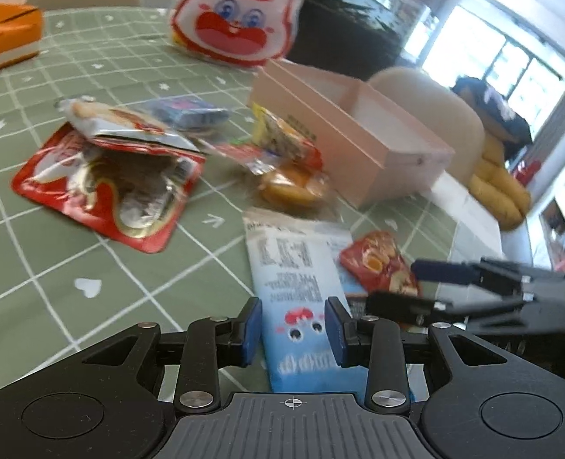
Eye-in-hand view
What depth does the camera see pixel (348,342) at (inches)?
3.9 in
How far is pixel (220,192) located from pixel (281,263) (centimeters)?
8.2 cm
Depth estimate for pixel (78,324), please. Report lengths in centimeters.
13.4 cm
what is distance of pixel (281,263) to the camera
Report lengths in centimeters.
20.0 cm
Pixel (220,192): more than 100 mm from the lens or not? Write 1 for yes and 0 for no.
1
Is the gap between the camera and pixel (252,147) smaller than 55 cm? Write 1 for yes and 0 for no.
1
